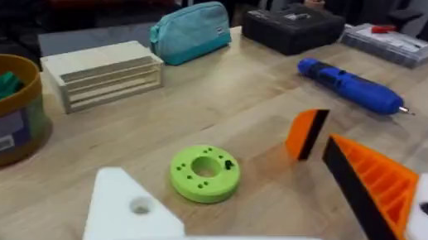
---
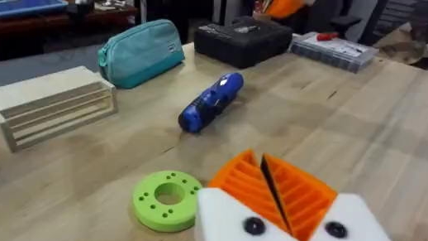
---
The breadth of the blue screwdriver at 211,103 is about 0.050 metres.
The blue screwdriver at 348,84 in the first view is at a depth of 0.558 metres.
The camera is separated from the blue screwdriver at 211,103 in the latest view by 0.517 metres.
